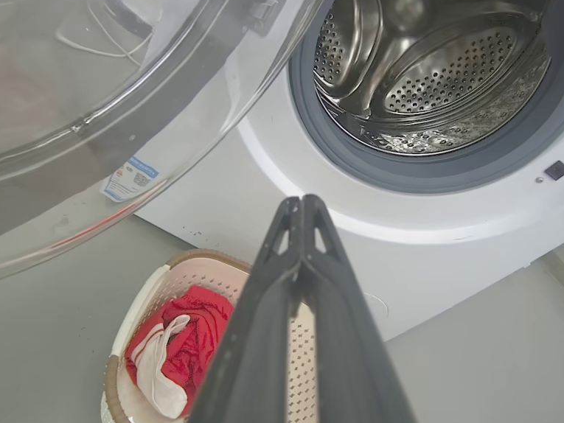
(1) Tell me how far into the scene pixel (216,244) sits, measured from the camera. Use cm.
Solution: approx. 63.7cm
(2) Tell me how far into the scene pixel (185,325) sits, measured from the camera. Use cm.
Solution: approx. 47.8cm
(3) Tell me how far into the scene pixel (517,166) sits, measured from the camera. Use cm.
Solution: approx. 44.4cm
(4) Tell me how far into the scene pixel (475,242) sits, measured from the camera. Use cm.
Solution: approx. 51.3cm
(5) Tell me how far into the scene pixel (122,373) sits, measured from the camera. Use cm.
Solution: approx. 47.8cm
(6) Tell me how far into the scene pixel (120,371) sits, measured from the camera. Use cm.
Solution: approx. 47.8cm
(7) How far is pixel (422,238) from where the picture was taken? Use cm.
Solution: approx. 53.7cm
